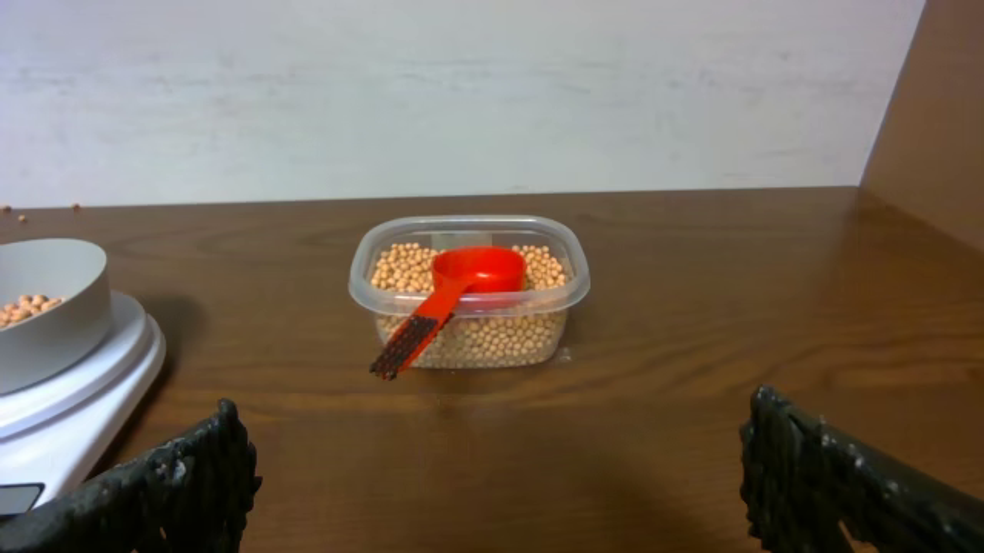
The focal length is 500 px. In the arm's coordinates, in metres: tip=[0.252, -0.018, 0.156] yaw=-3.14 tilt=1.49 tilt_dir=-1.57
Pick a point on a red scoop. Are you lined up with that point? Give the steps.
Red scoop: at (483, 269)
Where the gripper would land if lowered vertically: below the image
Offset right in the image ≈ -0.005 m
Offset up in the image ≈ 0.227 m
Image right, in the arm's axes = (cos(yaw), sin(yaw)) = (cos(-3.14), sin(-3.14)) = (-1.000, -0.002)
Image up, in the arm's axes = (-sin(yaw), cos(yaw)) = (0.002, -1.000)
Move = offset right × image right + offset up × image up = -0.005 × (-1.000, -0.002) + 0.227 × (0.002, -1.000) = (0.005, -0.227) m
Target = tip + move = (0.252, -0.018) + (0.005, -0.227) = (0.257, -0.245) m
Distance to move = √(0.005² + (-0.227)²) = 0.227 m
Lined up (within 0.02 m)? 0.227 ≥ 0.02, so no
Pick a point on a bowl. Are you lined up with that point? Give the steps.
Bowl: at (53, 268)
Where the gripper would land if lowered vertically: below the image
Offset right in the image ≈ -0.298 m
Offset up in the image ≈ 0.227 m
Image right, in the arm's axes = (cos(yaw), sin(yaw)) = (cos(-3.14), sin(-3.14)) = (-1.000, -0.002)
Image up, in the arm's axes = (-sin(yaw), cos(yaw)) = (0.002, -1.000)
Move = offset right × image right + offset up × image up = -0.298 × (-1.000, -0.002) + 0.227 × (0.002, -1.000) = (0.298, -0.226) m
Target = tip + move = (0.252, -0.018) + (0.298, -0.226) = (0.550, -0.244) m
Distance to move = √(0.298² + (-0.226)²) = 0.374 m
Lined up (within 0.02 m)? 0.374 ≥ 0.02, so no
